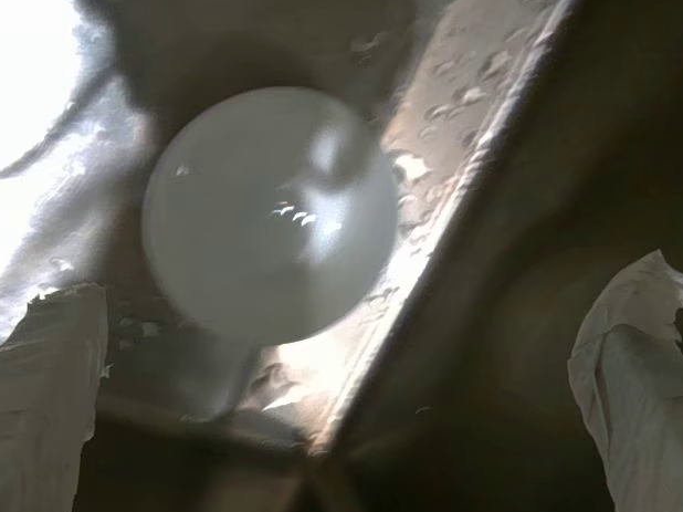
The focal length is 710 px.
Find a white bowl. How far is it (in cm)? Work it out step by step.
Location: (271, 190)
Opposite edges: (161, 289), (377, 145)
Apparent span = sqrt((377 - 161)**2 + (289 - 145)**2) = 260 px
True span ~ 13.4 cm
Distance = focal length * true span / apparent span = 710 * 13.4 / 260 = 36.6 cm
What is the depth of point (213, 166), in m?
0.351
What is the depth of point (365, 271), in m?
0.396
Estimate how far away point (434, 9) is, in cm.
33.9
